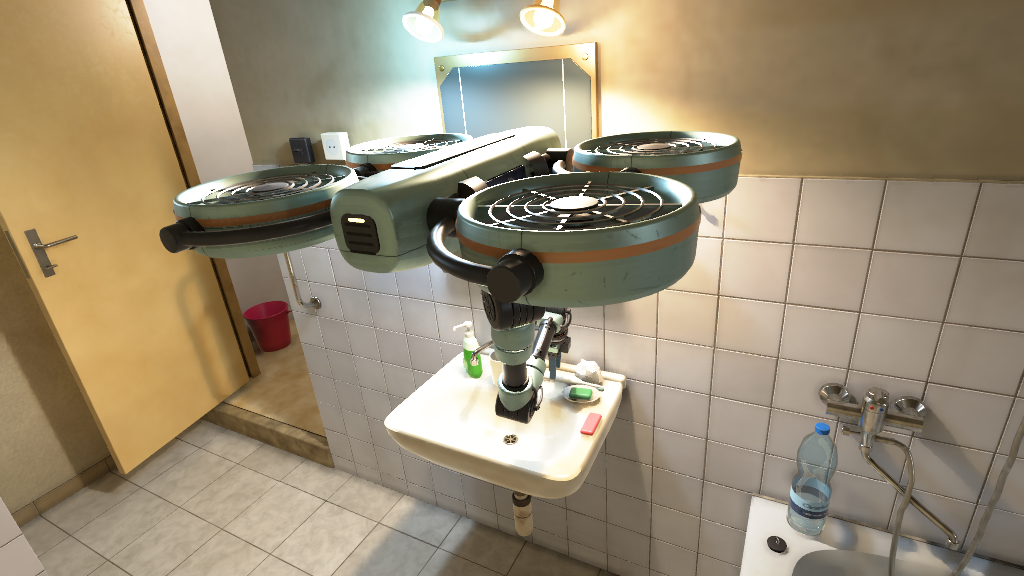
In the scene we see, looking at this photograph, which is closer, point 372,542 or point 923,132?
point 923,132

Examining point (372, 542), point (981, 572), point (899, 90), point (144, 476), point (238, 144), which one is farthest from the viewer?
point (238, 144)

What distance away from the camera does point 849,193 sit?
3.718 ft

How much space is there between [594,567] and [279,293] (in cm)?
279.9

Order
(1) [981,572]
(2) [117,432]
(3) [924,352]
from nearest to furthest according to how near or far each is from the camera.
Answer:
1. (3) [924,352]
2. (1) [981,572]
3. (2) [117,432]

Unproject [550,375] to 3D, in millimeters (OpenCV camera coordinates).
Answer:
(110, 249, 1520)

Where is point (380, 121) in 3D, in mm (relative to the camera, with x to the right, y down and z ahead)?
(-405, -513, 1645)

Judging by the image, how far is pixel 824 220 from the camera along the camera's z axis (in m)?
1.175

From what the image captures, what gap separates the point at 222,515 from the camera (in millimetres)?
2354

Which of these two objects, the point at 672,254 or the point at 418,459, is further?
the point at 418,459

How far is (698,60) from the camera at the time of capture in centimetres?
117.5

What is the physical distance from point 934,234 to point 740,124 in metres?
0.448

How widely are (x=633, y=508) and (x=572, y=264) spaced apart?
155.9 centimetres

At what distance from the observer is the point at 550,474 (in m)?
1.245

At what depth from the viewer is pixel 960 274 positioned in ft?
3.601

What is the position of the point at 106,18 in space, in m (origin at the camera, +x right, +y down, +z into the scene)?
(-1.706, -1.134, 2.245)

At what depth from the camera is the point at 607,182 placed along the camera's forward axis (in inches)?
25.36

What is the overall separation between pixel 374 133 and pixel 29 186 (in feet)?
4.710

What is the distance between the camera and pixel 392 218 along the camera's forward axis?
1.938 ft

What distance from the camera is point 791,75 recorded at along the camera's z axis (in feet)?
3.629

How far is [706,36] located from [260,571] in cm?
234.4

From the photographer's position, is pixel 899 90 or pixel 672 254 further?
pixel 899 90

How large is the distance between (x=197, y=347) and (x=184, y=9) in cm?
187.0
